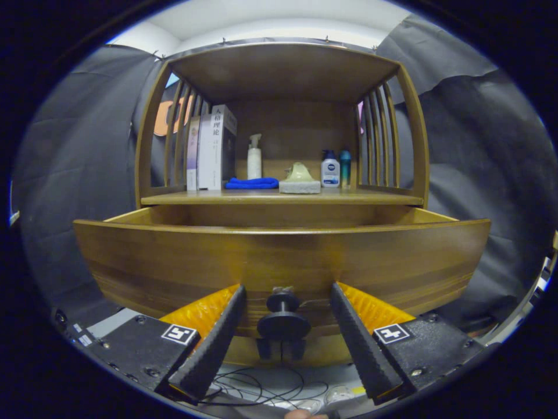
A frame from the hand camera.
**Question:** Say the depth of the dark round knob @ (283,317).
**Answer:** 3.8 in

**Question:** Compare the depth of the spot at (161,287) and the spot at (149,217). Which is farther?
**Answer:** the spot at (149,217)

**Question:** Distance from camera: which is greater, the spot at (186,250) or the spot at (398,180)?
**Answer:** the spot at (398,180)

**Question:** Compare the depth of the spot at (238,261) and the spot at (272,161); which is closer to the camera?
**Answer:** the spot at (238,261)

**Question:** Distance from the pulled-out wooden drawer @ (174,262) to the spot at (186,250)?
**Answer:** 0.9 in

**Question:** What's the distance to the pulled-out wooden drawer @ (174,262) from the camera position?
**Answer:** 5.5 in

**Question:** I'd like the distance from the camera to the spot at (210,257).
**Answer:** 5.4 in

